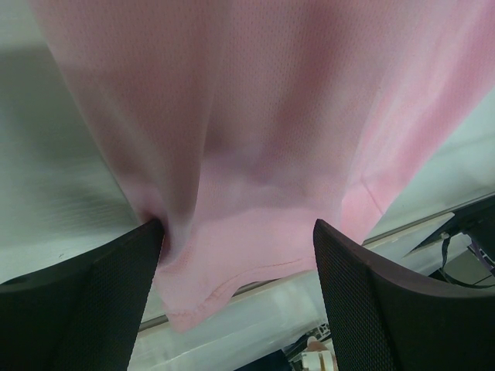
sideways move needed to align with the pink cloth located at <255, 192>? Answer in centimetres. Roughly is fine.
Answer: right 1 cm
